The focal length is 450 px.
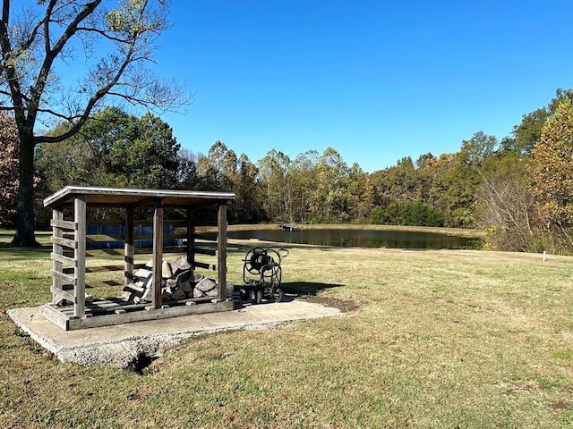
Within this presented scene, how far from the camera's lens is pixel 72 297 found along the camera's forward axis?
5.70 meters

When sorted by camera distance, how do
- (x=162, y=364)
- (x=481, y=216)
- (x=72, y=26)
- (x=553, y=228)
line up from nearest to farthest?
(x=162, y=364) → (x=72, y=26) → (x=553, y=228) → (x=481, y=216)

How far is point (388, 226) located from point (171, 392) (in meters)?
56.4

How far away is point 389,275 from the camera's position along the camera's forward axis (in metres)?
11.1

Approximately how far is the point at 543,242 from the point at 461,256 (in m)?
8.04

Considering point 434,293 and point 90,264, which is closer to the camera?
point 434,293

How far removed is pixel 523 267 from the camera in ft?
44.4

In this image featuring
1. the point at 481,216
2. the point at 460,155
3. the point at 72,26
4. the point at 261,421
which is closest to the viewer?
the point at 261,421

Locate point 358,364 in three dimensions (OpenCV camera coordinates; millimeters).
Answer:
(738, 1535, 4602)

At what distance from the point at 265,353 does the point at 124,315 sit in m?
2.12

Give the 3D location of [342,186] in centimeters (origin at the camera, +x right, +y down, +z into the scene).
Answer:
(798, -402, 6412)

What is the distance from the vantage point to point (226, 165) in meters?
60.1

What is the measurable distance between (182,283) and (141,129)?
126ft

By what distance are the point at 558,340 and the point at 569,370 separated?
1.17m

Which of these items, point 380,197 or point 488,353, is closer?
point 488,353

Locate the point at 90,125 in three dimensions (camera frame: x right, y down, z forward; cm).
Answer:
(-1647, -750, 3784)

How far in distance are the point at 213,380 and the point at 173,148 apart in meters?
41.8

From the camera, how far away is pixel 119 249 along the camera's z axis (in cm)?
741

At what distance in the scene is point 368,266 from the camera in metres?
13.0

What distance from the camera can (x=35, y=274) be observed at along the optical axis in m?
9.68

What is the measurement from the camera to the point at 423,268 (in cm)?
1283

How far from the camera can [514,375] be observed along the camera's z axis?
4.44 m
